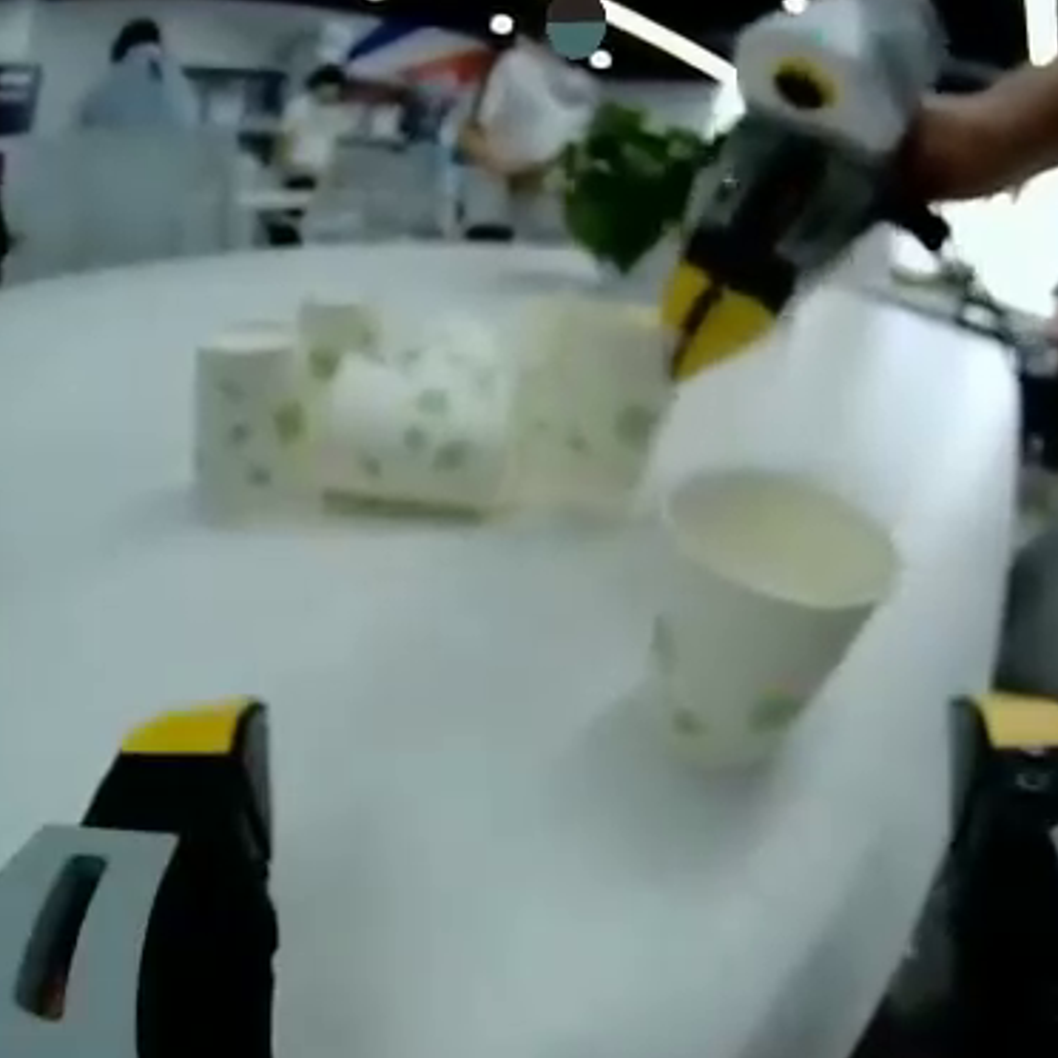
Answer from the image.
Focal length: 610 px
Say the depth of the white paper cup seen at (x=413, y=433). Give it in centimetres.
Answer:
The camera is 26.3 cm from the white paper cup seen at (x=413, y=433).
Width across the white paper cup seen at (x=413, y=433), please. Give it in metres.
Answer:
Roughly 0.090 m.
